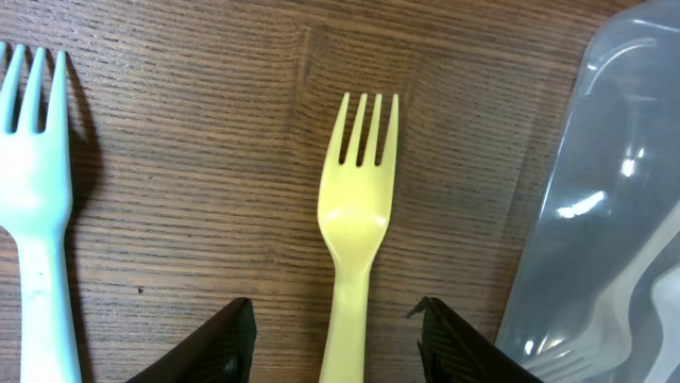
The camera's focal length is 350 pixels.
How far laterally do the gripper fingers have to travel to be aligned with the yellow fork at 355,189? Measure in centimetres. Positive means right.
+0.6

I want to point straight at the white fork at 36,200. In my camera view, up or down?
up

Whether the white fork at 36,200 is to the gripper's right. (yes/no)
No

In the end effector's frame, what's the up/down move from the current aim to the yellow fork at 355,189? Measure in centimetres. Count up as positive.
+2.2

How far forward is the white fork at 36,200, measured from the fingertips along where the gripper points? Measure in centimetres.
1.5

how far forward must the claw go to be level with the yellow fork at 355,189
Measure in centimetres.
3.4

